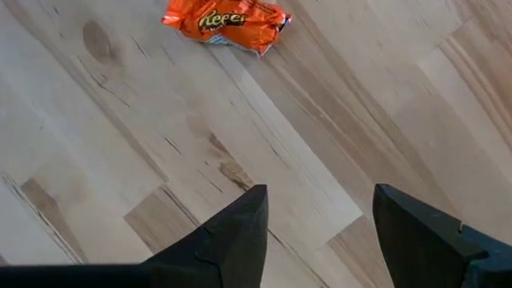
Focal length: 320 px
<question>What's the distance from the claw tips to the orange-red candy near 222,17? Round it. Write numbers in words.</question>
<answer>Fourteen centimetres.</answer>
